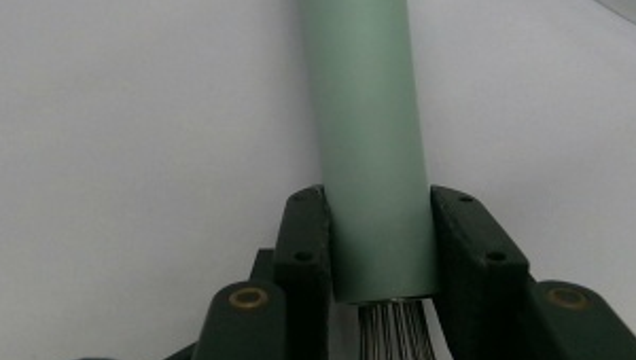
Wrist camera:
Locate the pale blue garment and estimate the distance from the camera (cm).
I don't see the pale blue garment anywhere in the frame.

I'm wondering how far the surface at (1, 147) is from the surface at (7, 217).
1.7 centimetres.

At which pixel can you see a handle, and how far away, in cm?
(363, 102), 8.4 centimetres

